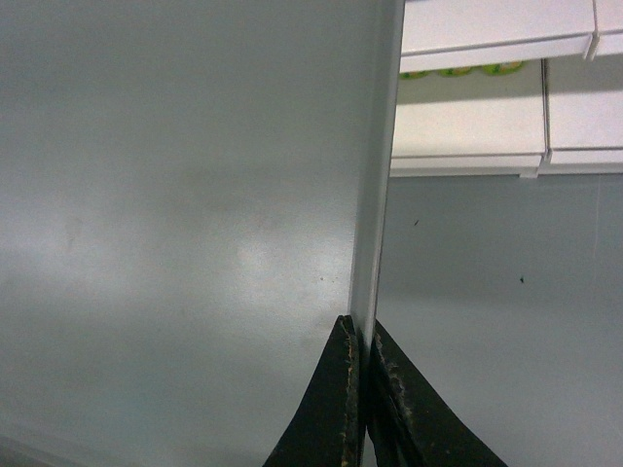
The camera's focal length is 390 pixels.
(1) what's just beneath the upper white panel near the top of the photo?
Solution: some small green things are peeking out just beneath it.
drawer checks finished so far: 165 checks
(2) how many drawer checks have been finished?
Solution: 165 checks
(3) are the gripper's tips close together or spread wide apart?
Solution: close together
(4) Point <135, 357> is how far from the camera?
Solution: 5.1 inches.
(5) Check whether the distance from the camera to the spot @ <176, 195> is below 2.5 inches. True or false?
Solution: False.
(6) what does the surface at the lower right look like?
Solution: it's a plain, flat grey surface with a couple of tiny dark specks on it.
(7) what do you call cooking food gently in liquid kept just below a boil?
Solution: simmering
